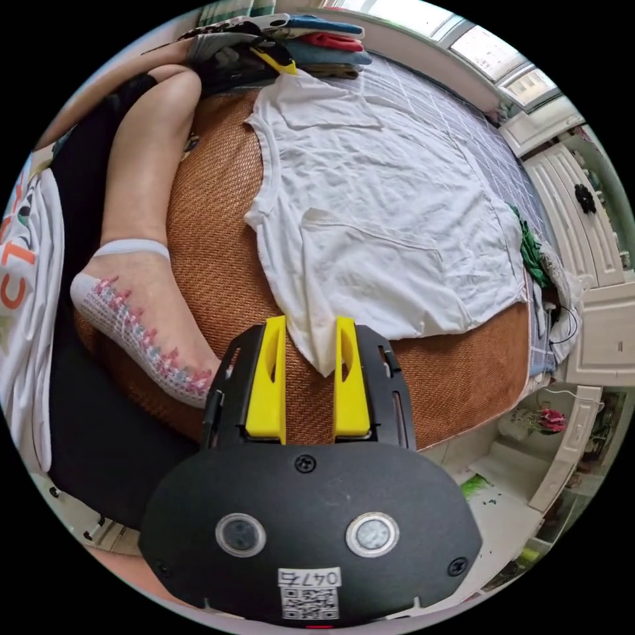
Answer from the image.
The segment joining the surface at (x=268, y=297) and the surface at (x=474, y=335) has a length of 45.0cm.
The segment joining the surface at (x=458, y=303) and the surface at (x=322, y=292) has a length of 26.1cm.
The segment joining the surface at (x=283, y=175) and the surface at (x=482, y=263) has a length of 51.9cm.
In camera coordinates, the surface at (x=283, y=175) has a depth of 24.9cm.
